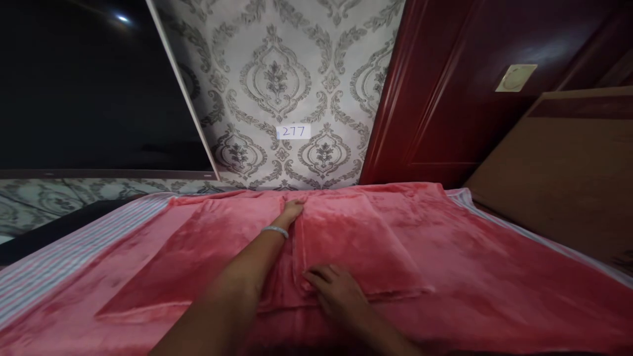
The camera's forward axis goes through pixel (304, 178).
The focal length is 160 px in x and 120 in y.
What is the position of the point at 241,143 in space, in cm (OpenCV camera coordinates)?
(-24.7, -18.0, 62.2)

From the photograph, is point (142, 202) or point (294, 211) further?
point (142, 202)

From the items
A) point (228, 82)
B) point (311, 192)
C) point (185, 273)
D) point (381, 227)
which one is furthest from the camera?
point (311, 192)

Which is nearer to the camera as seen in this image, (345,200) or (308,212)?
(308,212)

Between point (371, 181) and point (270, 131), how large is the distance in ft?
1.752

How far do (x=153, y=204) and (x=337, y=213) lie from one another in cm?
73.3

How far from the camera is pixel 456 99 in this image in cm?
52.4

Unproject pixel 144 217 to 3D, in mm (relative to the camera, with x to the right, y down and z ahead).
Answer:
(-572, 183, 567)

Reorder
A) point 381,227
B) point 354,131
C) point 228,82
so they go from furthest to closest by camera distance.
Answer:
point 354,131, point 228,82, point 381,227

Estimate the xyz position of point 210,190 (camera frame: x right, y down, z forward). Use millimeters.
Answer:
(-454, 75, 760)

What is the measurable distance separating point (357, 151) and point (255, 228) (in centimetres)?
54.0

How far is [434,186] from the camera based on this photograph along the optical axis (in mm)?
742

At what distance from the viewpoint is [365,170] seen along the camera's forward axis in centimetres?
71.7

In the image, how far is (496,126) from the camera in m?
0.580

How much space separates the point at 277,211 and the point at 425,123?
67.4 cm

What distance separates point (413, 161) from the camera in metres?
0.679

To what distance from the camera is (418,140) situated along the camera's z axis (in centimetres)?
61.8

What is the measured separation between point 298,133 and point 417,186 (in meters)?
0.616

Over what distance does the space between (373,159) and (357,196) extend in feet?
0.732

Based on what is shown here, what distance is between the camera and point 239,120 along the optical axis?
566mm

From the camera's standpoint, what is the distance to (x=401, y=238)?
473 millimetres

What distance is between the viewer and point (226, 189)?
0.769 metres
